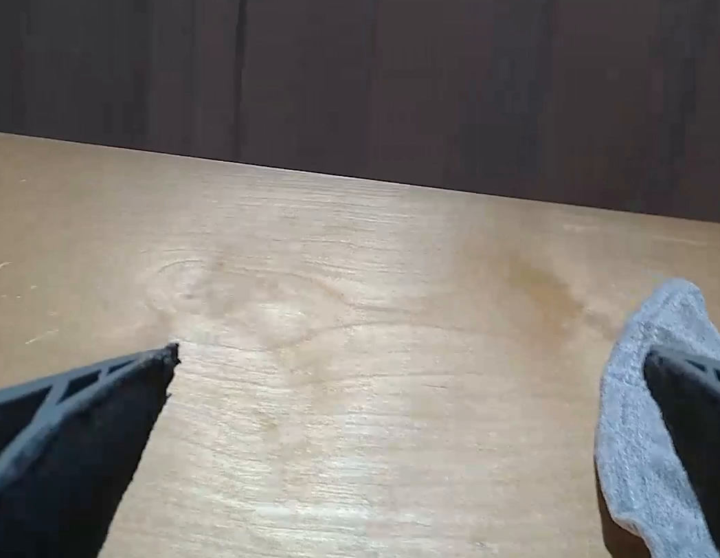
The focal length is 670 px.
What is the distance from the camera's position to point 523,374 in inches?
11.61

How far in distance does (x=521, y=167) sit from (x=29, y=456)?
1.007 m

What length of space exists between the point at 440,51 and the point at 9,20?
0.670 m

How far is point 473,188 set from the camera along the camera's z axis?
1.042m

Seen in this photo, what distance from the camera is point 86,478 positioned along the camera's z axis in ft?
0.267

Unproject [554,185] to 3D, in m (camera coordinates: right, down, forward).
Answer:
(0.306, -0.139, 1.025)

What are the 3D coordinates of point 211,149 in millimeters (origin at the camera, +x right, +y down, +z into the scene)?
(-236, -198, 1051)

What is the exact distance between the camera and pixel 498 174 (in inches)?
40.44

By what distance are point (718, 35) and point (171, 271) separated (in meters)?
0.898

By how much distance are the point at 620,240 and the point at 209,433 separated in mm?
311

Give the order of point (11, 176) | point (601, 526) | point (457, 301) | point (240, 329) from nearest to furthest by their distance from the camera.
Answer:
1. point (601, 526)
2. point (240, 329)
3. point (457, 301)
4. point (11, 176)

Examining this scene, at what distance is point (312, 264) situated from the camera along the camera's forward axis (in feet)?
1.213

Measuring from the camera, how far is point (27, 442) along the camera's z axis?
7.2 centimetres

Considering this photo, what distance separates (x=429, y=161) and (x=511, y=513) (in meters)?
0.848

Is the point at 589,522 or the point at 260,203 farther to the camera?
the point at 260,203

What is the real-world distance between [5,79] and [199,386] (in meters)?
0.980

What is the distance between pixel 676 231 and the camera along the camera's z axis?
0.465 meters

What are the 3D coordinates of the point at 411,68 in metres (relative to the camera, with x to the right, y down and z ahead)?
(0.073, -0.309, 0.967)

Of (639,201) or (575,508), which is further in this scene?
(639,201)

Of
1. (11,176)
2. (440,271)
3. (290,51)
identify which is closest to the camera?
(440,271)

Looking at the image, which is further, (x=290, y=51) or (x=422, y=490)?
(x=290, y=51)

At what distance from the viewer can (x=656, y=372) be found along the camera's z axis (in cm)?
10.3

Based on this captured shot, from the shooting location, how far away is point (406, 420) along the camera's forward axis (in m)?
0.262
